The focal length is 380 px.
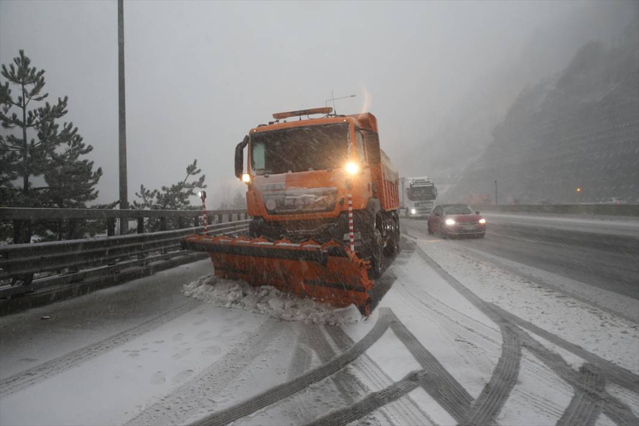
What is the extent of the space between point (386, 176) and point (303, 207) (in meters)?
3.89

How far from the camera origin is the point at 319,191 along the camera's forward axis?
6.30m

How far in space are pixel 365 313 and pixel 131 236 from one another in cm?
586

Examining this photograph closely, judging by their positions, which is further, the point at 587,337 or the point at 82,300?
the point at 82,300

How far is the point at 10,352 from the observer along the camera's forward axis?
405 cm

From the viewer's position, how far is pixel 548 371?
3.50 m

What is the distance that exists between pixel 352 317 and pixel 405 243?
10.2 metres

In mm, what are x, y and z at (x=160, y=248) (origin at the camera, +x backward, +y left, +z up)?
(-9273, 3937, -864)

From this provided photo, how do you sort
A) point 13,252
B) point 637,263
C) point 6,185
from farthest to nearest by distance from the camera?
point 6,185 → point 637,263 → point 13,252

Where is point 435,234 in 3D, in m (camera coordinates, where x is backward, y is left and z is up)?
(-18.42, -5.68, -1.04)

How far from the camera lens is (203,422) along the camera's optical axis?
267 centimetres

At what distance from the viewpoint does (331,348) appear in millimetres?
4086

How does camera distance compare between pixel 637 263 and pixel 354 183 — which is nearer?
pixel 354 183

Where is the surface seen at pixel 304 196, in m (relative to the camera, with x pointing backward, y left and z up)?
(-6.34, 0.26, 0.28)

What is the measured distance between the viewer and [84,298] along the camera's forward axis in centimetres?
650

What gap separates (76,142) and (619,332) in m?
15.2

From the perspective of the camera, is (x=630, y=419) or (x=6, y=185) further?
(x=6, y=185)

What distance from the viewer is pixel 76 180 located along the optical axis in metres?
12.3

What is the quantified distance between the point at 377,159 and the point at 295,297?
3.07 metres

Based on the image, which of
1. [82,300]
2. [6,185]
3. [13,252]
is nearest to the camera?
[13,252]

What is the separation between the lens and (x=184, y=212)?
11148 millimetres

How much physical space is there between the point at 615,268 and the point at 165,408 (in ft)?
31.9

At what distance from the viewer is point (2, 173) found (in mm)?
11023
